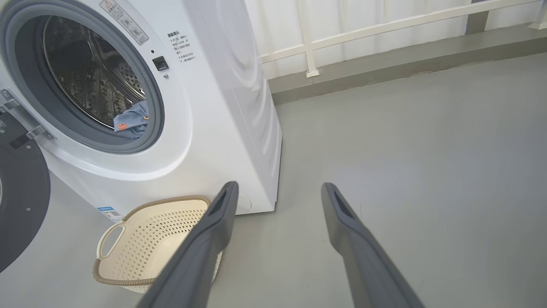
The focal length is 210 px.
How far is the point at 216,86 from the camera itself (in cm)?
36.8

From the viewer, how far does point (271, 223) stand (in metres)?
0.566

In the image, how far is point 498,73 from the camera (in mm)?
798

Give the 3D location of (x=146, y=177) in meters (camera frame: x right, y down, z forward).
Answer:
(-0.337, 0.065, 0.549)

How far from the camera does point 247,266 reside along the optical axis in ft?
1.607

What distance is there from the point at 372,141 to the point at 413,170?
0.176 m

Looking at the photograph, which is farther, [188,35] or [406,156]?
[406,156]

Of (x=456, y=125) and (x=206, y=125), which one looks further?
(x=456, y=125)

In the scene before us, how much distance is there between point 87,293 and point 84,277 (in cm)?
7.0

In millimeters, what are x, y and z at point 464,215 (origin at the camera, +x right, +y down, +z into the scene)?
(404, 132, 423)

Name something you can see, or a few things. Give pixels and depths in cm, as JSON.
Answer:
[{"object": "white rail", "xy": [384, 29], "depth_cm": 99.4}]

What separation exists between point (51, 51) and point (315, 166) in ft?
2.456

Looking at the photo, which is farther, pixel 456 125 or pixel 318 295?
pixel 456 125

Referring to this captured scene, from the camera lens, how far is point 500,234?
1.219ft

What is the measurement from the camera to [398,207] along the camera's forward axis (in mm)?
490

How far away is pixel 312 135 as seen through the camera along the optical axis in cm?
84.8

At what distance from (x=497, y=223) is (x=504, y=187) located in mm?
109

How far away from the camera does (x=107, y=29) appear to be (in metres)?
0.340
